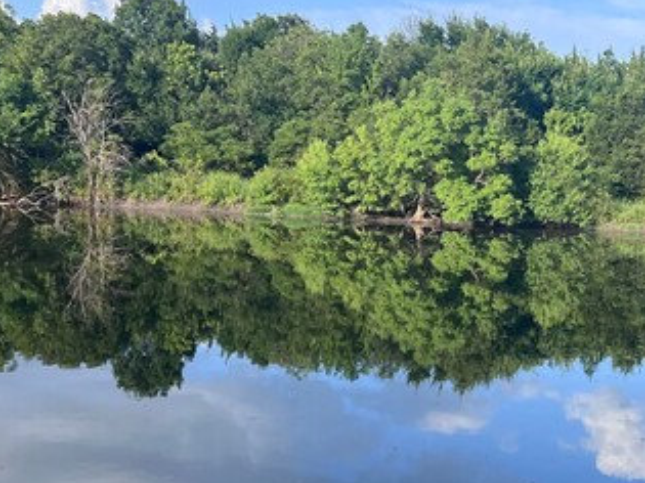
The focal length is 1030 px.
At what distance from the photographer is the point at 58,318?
61.6ft

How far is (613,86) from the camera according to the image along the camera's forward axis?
6688 centimetres

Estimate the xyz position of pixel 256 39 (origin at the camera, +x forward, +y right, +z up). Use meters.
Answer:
(72.44, -4.12, 13.44)

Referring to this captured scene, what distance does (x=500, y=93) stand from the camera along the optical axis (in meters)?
60.9

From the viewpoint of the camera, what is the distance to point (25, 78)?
54.2 meters

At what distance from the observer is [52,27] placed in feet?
196

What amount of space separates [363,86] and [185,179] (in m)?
13.1

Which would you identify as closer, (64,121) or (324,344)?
(324,344)

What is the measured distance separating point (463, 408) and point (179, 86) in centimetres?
4937

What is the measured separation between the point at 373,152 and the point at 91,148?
1383 centimetres

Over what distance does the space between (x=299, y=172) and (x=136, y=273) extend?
1078 inches

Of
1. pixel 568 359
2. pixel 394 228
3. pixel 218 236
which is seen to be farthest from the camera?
pixel 394 228

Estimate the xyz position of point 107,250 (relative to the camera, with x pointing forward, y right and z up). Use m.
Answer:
(31.18, -6.03, -0.33)

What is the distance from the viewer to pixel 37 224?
41325 millimetres

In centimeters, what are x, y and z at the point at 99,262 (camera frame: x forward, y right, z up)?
(2763, -555, -61)

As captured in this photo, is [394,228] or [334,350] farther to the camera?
[394,228]

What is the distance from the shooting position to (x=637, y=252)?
132 feet

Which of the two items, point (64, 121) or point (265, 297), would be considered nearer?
point (265, 297)

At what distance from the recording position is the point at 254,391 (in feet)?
45.0

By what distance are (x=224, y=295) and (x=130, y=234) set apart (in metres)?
16.4

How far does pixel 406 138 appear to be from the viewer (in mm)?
49224

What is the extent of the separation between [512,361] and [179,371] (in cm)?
510

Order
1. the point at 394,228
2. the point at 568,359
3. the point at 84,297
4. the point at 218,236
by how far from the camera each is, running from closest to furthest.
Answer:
the point at 568,359, the point at 84,297, the point at 218,236, the point at 394,228
